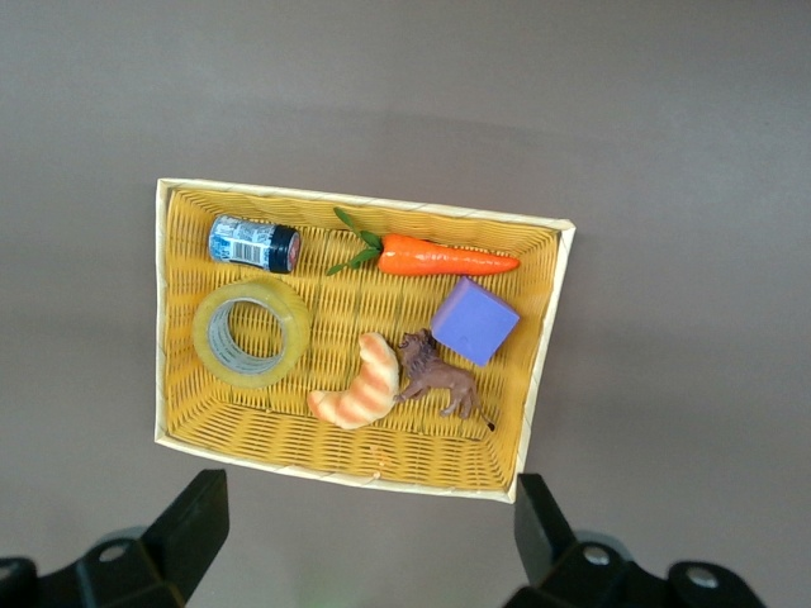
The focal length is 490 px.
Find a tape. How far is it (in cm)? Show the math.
Pixel: (237, 367)
Edges: (194, 341), (309, 326)
Apparent size = sqrt((309 - 194)^2 + (341 - 326)^2) = 116 px
Physical size ≈ 11.6 cm
Depth = focal length * physical size / apparent size = 490 * 11.6 / 116 = 49.0 cm
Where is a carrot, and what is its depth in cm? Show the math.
Pixel: (401, 253)
Edges: (367, 245), (518, 264)
Apparent size = sqrt((518 - 367)^2 + (264 - 245)^2) = 152 px
Physical size ≈ 15.5 cm
Depth = focal length * physical size / apparent size = 490 * 15.5 / 152 = 50.0 cm
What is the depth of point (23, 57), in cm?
49.7
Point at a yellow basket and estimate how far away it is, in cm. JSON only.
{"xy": [415, 450], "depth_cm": 54.1}
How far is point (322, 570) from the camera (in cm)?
61.2
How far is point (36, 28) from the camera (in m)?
0.491
